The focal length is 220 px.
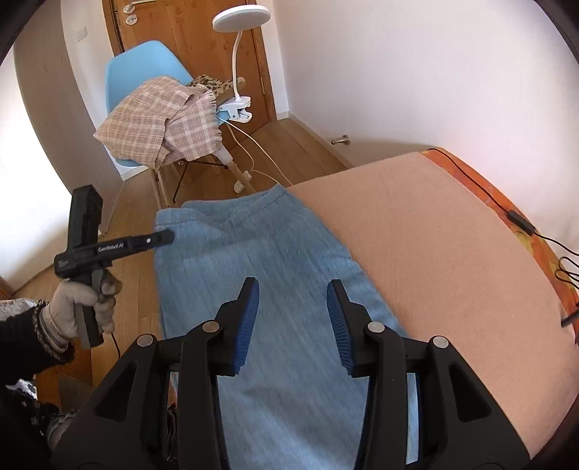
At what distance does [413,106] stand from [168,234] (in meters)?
0.63

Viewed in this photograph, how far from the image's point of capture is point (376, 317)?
0.21 metres

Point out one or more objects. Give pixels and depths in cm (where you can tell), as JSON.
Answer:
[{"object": "blue chair", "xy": [144, 68], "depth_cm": 54.3}, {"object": "pants", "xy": [261, 253], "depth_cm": 28.4}, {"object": "clip lamp", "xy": [240, 16]}, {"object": "black cable", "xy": [521, 222]}, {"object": "peach blanket", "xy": [434, 253], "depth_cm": 24.9}, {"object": "plaid cloth", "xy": [159, 126], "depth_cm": 41.8}]

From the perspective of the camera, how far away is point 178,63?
62.1cm

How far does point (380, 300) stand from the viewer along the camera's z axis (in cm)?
21.9

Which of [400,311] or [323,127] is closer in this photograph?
[400,311]

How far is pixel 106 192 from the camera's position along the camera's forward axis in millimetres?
1023

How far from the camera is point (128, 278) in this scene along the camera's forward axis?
2.382 feet

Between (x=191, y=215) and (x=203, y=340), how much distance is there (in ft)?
0.96

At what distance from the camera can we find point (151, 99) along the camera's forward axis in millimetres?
411

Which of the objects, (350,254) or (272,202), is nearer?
(350,254)

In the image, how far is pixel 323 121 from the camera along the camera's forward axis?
103.2cm

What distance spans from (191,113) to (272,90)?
1.03 metres

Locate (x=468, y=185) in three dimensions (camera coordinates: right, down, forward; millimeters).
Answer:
(345, -81, 327)

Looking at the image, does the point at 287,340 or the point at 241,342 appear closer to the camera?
the point at 241,342

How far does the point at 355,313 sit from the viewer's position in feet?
0.28

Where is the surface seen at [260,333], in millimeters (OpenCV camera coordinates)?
(-33, 112, 212)

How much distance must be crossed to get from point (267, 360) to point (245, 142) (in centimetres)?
129.6
